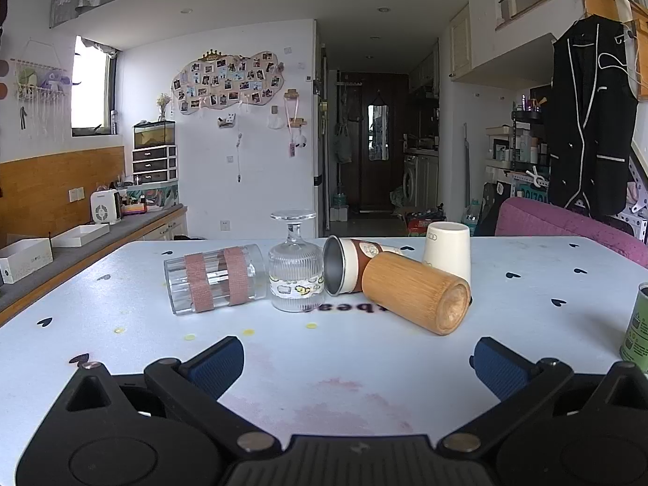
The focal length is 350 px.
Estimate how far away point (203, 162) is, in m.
2.450
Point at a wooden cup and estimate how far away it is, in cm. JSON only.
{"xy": [416, 292], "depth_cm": 39.5}
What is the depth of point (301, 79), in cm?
230.8
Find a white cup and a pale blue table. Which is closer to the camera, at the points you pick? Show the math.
White cup: at (447, 250), depth ≈ 42.3 cm
Pale blue table: at (524, 291), depth ≈ 48.7 cm
Compare the depths: 42.3 < 48.7
Answer: white cup
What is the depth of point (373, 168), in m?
4.504
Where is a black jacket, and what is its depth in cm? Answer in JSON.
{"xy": [589, 118], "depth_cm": 85.7}
